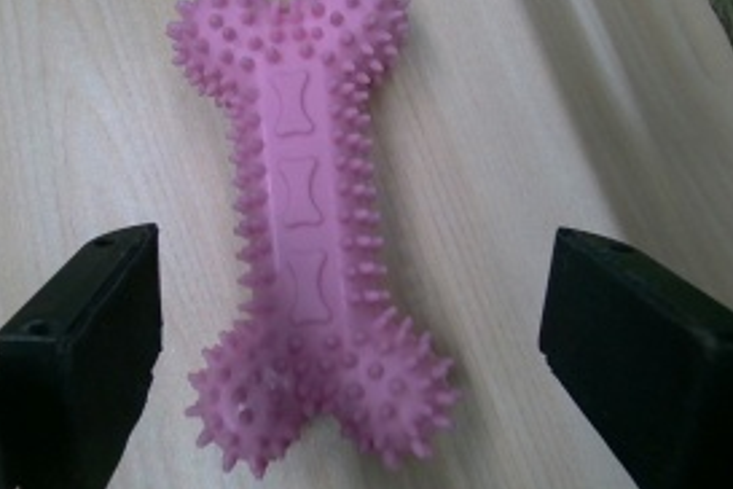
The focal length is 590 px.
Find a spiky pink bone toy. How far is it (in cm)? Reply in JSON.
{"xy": [326, 353], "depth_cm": 12.2}
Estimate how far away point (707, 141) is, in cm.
14.6
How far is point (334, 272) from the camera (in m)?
0.126
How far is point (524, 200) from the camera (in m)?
0.150
